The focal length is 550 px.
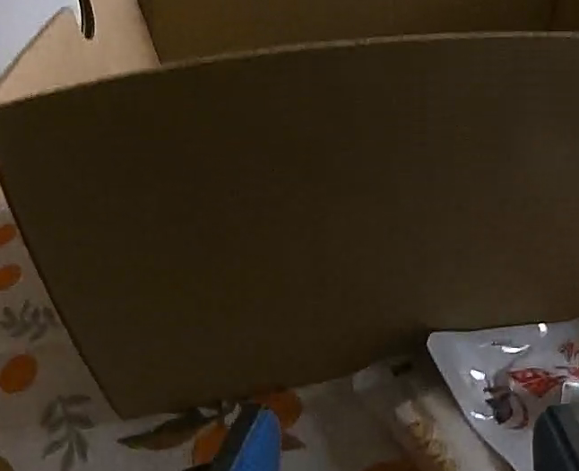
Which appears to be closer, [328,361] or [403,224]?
[403,224]

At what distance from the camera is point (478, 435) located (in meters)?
0.154

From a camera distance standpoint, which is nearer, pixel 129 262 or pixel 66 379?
pixel 129 262

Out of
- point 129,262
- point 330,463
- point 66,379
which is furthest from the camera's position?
point 66,379

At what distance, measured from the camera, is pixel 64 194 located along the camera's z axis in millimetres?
127

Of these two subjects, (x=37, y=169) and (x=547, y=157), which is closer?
(x=37, y=169)

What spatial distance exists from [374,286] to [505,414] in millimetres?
59

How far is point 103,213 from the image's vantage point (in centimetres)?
13.2

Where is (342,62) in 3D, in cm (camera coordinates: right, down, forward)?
(1.1, -3.8, 11.7)

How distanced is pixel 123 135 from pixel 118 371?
0.084m

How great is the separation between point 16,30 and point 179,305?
6.405ft

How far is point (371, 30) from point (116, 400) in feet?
0.899

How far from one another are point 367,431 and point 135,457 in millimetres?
81

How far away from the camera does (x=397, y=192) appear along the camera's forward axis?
0.143m

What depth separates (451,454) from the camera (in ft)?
0.492

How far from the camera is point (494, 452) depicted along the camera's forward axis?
148 millimetres

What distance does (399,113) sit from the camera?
12.8 centimetres

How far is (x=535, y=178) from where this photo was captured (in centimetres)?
14.8

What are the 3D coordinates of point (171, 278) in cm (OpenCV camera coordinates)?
(-3.3, 1.1, 14.9)

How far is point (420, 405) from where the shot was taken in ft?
0.544

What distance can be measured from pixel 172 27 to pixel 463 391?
0.273 metres

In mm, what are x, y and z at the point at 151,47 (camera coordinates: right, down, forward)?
(-88, -114, 318)

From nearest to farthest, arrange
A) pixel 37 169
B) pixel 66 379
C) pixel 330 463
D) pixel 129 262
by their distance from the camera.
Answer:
pixel 37 169 → pixel 129 262 → pixel 330 463 → pixel 66 379
